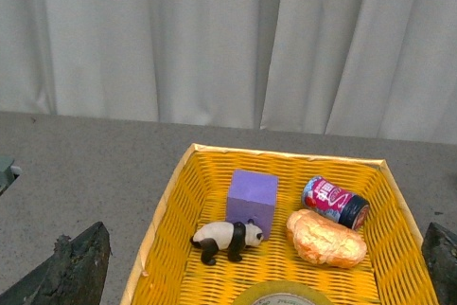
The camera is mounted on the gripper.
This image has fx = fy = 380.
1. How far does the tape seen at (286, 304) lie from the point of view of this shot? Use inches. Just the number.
14.3
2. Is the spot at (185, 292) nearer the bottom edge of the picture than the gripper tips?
yes
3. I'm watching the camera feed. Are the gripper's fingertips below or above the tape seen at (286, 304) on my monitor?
above
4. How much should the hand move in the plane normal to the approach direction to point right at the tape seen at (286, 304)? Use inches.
1.8 to the right, 9.0 down
